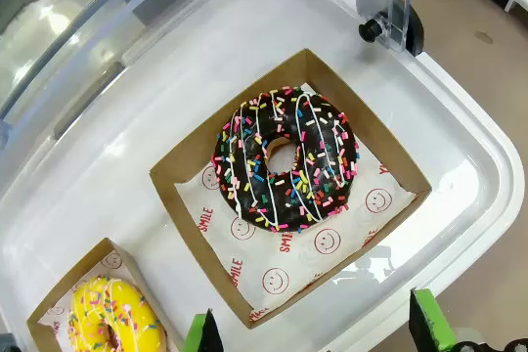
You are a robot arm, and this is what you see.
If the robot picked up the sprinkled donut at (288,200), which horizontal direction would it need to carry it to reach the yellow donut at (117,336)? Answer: Left
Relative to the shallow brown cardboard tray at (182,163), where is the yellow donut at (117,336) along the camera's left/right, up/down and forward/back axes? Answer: Left by 46 millimetres, down by 125 millimetres, back by 28 millimetres
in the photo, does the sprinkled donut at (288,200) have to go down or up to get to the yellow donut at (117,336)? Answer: Down
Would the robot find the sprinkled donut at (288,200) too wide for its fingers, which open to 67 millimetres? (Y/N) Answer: Y
